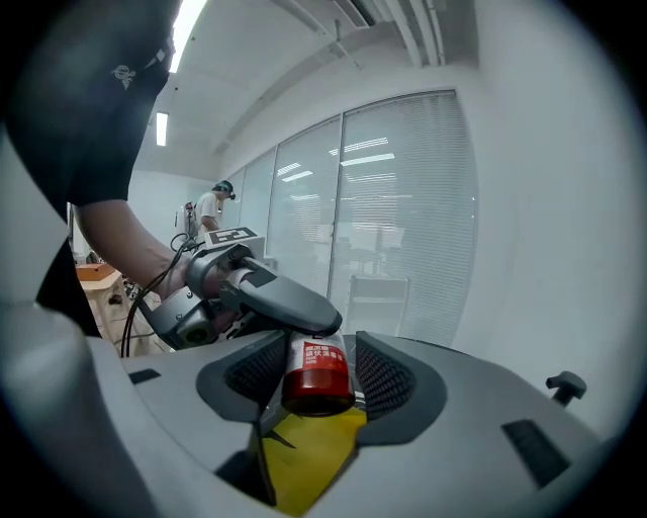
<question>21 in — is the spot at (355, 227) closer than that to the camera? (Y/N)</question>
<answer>N</answer>
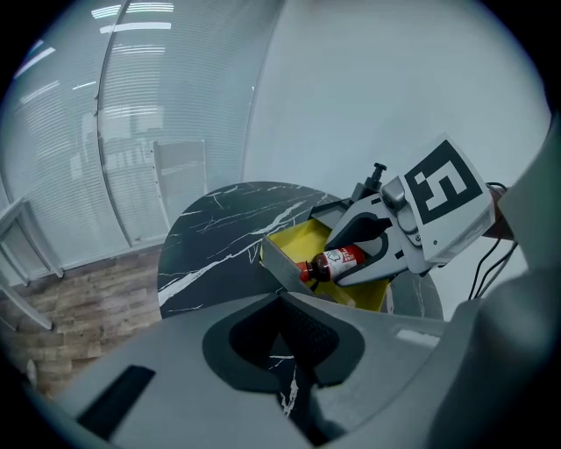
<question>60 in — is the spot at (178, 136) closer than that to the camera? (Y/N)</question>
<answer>Y</answer>
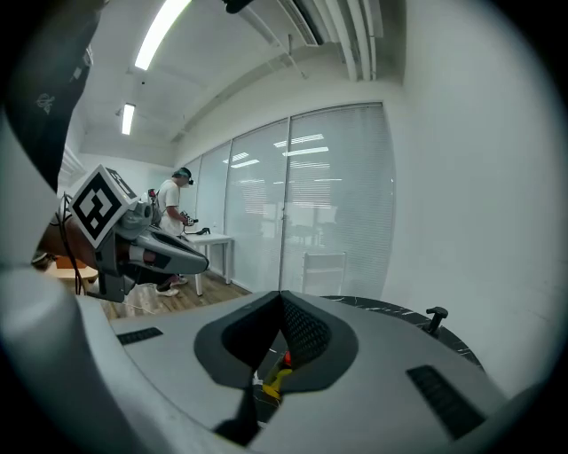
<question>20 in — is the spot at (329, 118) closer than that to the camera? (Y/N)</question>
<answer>N</answer>
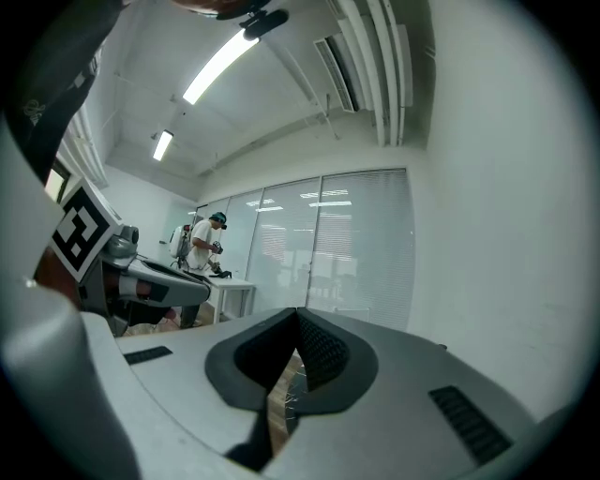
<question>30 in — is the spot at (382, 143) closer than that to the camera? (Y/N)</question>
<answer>N</answer>
